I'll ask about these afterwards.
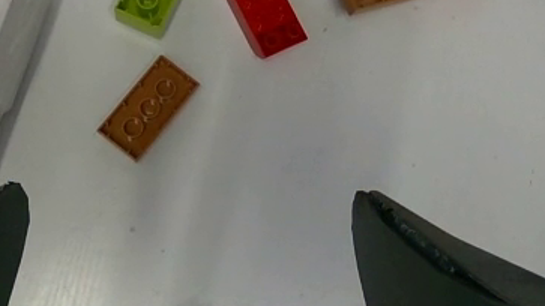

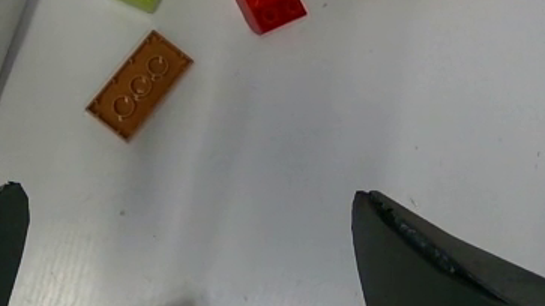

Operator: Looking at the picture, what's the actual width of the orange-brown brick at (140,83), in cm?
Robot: roughly 3.1 centimeters
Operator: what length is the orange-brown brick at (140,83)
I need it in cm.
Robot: It's 6.3 centimeters long.
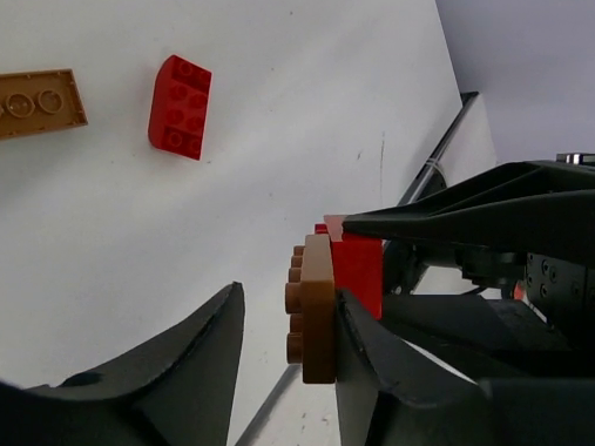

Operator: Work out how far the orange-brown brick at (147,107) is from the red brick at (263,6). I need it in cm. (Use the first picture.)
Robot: Around 9.9 centimeters.
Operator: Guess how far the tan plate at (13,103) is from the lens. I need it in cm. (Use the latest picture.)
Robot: Its depth is about 24.2 centimeters.
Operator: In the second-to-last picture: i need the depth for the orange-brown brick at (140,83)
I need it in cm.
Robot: I'd say 35.3 centimeters.
